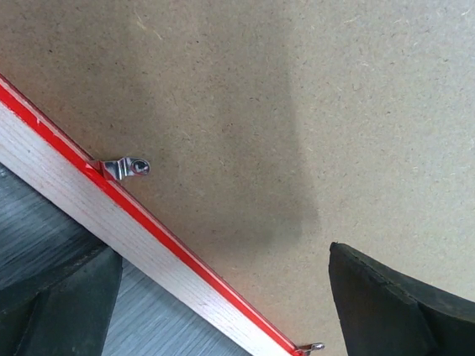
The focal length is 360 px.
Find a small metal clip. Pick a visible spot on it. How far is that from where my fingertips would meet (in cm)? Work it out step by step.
Where the fingertips would meet: at (223, 247), depth ≈ 14.9 cm
Small metal clip: at (126, 167), depth ≈ 14.0 cm
Ahead = object depth − fingertip depth = 14.0 − 14.9 = -0.9 cm
Right of the fingertips ≈ -3.7 cm
Down from the fingertips ≈ -3.2 cm
Total distance = √(ahead² + right² + down²) = √((-0.9)² + (-3.7)² + (-3.2)²) = 5.0 cm
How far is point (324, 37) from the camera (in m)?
0.135
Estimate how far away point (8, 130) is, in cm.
11.5
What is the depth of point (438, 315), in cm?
7.2
